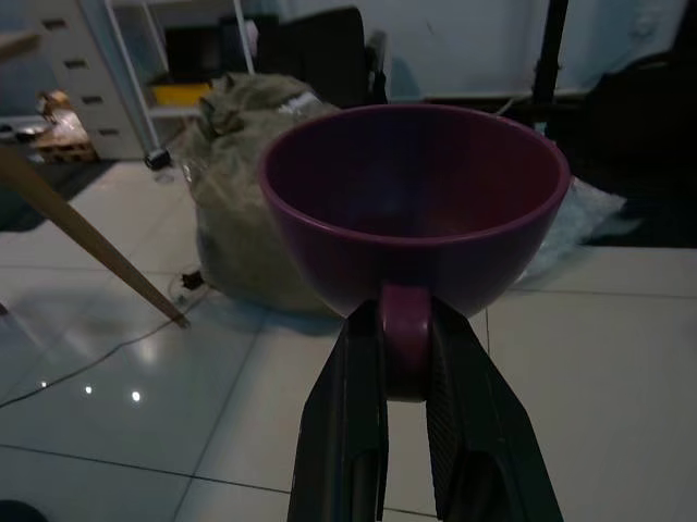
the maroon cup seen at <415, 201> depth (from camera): 18.2 cm
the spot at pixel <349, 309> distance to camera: 12.5 cm
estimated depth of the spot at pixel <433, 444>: 8.3 cm
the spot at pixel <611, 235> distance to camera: 117.7 cm
